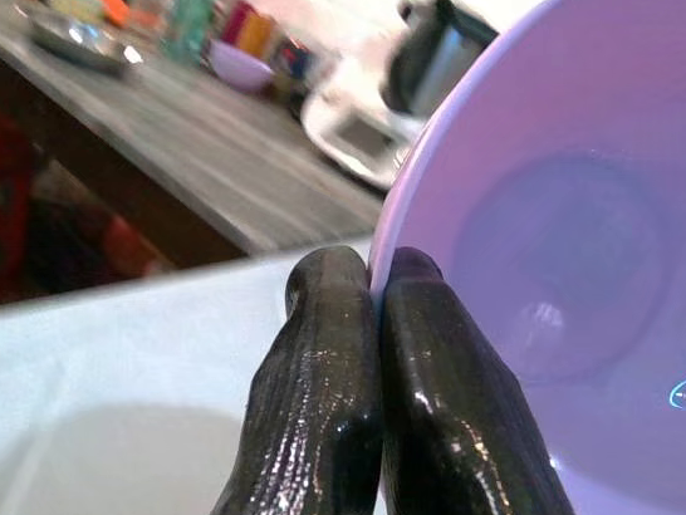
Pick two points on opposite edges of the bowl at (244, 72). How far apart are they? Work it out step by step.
Actual size: about 12.5 cm
Edges: (210, 54), (265, 83)
Size in pixels = sqrt((265 - 210)^2 + (83 - 54)^2) = 62 px
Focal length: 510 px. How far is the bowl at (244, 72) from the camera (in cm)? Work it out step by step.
Depth = focal length * actual size / size in pixels = 510 * 12.5 / 62 = 102.8 cm
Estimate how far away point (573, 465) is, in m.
0.143
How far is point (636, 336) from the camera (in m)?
0.143
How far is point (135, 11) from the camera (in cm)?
104.8
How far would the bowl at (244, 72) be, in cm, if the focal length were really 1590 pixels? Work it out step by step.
Depth = focal length * actual size / size in pixels = 1590 * 12.5 / 62 = 320.6 cm
